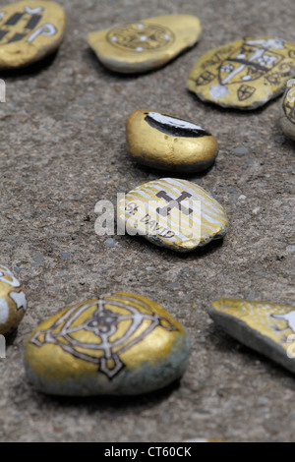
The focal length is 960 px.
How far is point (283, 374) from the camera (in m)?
0.52
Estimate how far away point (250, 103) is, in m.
0.70
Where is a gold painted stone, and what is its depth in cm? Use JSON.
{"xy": [107, 349], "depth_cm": 50.0}
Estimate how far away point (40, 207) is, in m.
0.64
